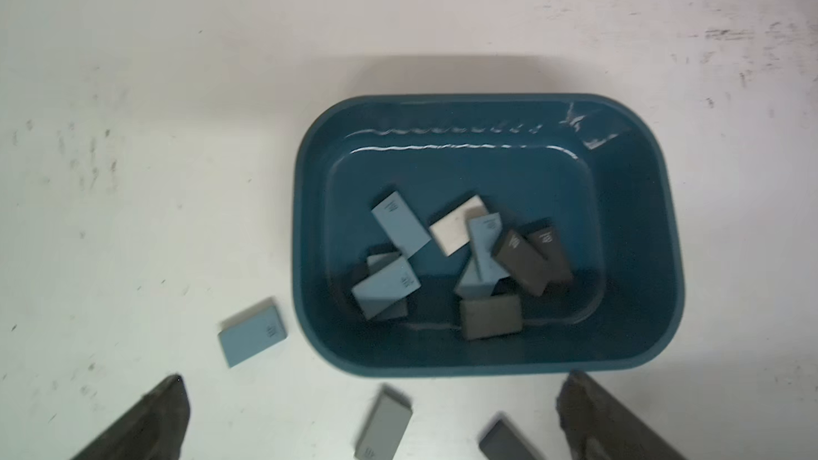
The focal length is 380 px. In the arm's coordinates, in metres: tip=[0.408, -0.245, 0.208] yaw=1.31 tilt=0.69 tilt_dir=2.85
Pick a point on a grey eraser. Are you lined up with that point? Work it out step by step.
Grey eraser: at (388, 423)
Going straight down, the gripper lands at: (370, 315)
Gap right in the image ≈ 0.013 m
Gap up in the image ≈ -0.070 m
Image right, in the arm's axes = (cos(yaw), sin(yaw)) = (cos(1.31), sin(1.31)) = (0.258, 0.966)
Image up, in the arm's axes = (-sin(yaw), cos(yaw)) = (-0.966, 0.258)
Move = gap right * image right + gap up * image up = 0.013 * (0.258, 0.966) + (-0.070) * (-0.966, 0.258) = (0.071, -0.006) m
Target = tip + move = (0.408, -0.245) + (0.071, -0.006) = (0.479, -0.251) m
Distance to move = sqrt(0.071^2 + (-0.006)^2) = 0.071 m
Lined up (within 0.02 m)? 0.071 >= 0.02, so no
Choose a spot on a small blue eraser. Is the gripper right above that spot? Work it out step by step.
Small blue eraser: at (395, 216)
Going straight down, the gripper lands at: (370, 315)
Gap right in the image ≈ 0.018 m
Gap up in the image ≈ 0.067 m
Image right, in the arm's axes = (cos(yaw), sin(yaw)) = (cos(1.31), sin(1.31)) = (0.258, 0.966)
Image up, in the arm's axes = (-sin(yaw), cos(yaw)) = (-0.966, 0.258)
Move = gap right * image right + gap up * image up = 0.018 * (0.258, 0.966) + 0.067 * (-0.966, 0.258) = (-0.060, 0.035) m
Target = tip + move = (0.408, -0.245) + (-0.060, 0.035) = (0.348, -0.210) m
Distance to move = sqrt((-0.060)^2 + 0.035^2) = 0.069 m
Lined up (within 0.02 m)? 0.069 >= 0.02, so no
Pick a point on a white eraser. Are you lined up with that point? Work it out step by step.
White eraser: at (451, 228)
Going straight down, the gripper lands at: (370, 315)
Gap right in the image ≈ 0.061 m
Gap up in the image ≈ 0.059 m
Image right, in the arm's axes = (cos(yaw), sin(yaw)) = (cos(1.31), sin(1.31)) = (0.258, 0.966)
Image up, in the arm's axes = (-sin(yaw), cos(yaw)) = (-0.966, 0.258)
Move = gap right * image right + gap up * image up = 0.061 * (0.258, 0.966) + 0.059 * (-0.966, 0.258) = (-0.041, 0.074) m
Target = tip + move = (0.408, -0.245) + (-0.041, 0.074) = (0.367, -0.171) m
Distance to move = sqrt((-0.041)^2 + 0.074^2) = 0.085 m
Lined up (within 0.02 m)? 0.085 >= 0.02, so no
